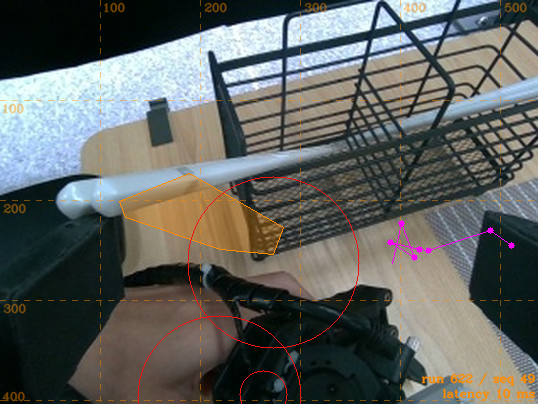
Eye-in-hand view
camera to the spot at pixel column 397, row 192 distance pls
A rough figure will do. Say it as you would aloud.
twenty-four centimetres
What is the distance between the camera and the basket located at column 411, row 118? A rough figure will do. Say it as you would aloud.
twenty-five centimetres
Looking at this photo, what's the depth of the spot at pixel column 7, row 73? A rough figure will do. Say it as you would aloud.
one hundred seven centimetres
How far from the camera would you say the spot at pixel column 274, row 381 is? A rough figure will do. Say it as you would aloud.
fourteen centimetres
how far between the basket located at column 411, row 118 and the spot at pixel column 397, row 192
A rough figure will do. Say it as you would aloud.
six centimetres
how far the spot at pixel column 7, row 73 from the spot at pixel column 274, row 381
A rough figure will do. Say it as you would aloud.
one hundred thirty centimetres
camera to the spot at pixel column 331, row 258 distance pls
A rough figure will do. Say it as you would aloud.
twenty-eight centimetres
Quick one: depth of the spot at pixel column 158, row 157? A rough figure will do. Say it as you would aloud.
thirty-four centimetres
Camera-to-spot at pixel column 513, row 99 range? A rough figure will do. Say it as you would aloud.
twenty-one centimetres
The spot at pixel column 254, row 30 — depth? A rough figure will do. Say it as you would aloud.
one hundred forty-three centimetres
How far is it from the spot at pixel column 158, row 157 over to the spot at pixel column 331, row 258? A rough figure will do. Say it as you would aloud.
eighteen centimetres
